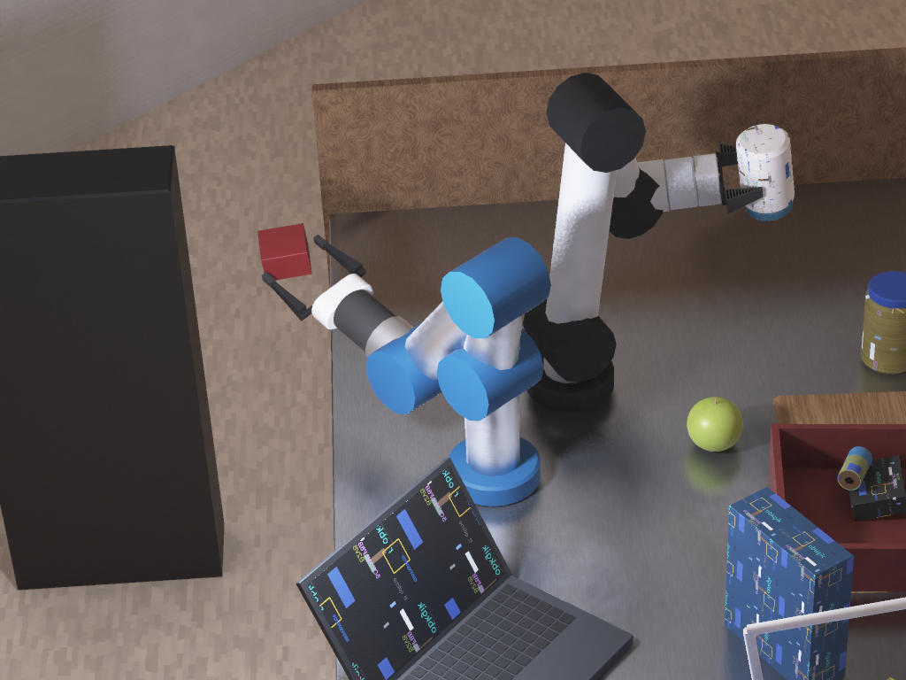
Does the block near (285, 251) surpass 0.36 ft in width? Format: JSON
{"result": false}
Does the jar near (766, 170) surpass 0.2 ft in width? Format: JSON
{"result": true}
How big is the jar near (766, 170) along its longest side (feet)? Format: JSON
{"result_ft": 0.5}
